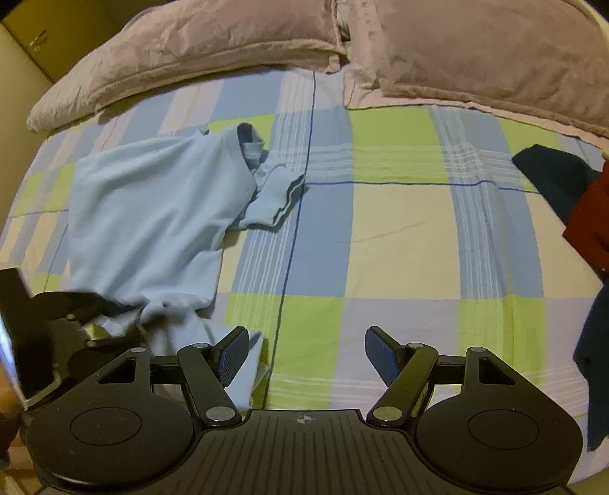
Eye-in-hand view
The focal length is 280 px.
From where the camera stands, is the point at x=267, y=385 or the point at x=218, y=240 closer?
the point at x=267, y=385
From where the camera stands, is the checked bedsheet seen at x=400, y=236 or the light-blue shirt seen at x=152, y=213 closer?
the checked bedsheet
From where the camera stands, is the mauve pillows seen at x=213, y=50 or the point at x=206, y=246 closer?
the point at x=206, y=246
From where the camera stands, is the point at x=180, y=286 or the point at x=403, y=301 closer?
the point at x=403, y=301
